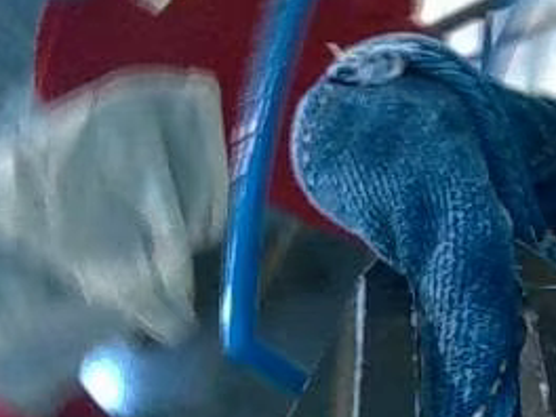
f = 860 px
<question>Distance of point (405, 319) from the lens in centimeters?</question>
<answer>8.6 centimeters</answer>
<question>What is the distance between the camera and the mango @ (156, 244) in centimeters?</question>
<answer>no mango in this image</answer>
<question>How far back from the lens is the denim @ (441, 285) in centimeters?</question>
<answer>8.4 centimeters</answer>
